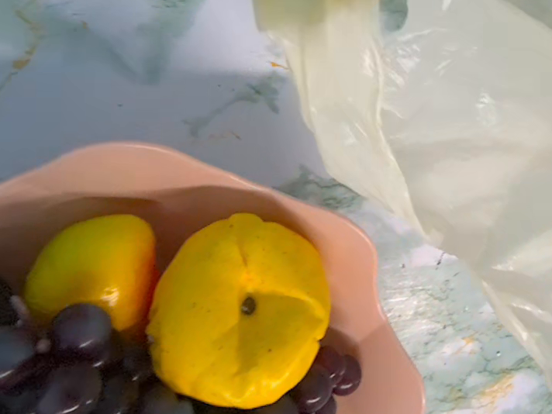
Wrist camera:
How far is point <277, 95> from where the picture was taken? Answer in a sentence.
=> The camera is 11 in from point <277, 95>.
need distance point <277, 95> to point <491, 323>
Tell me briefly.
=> ~8 in
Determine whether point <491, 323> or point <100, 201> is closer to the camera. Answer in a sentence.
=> It's point <100, 201>.
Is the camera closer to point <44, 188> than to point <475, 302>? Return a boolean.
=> true
